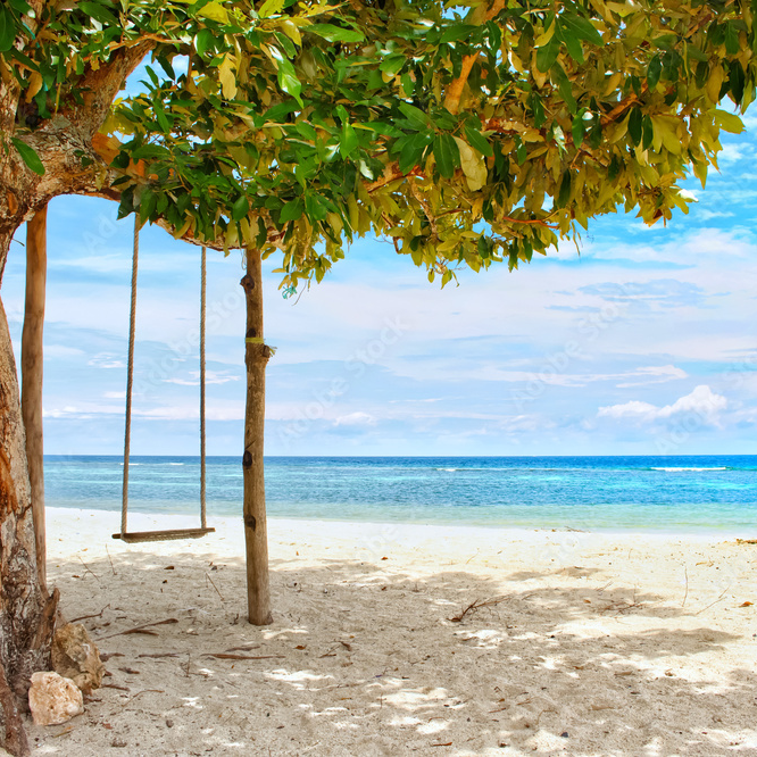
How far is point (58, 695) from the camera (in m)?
2.779
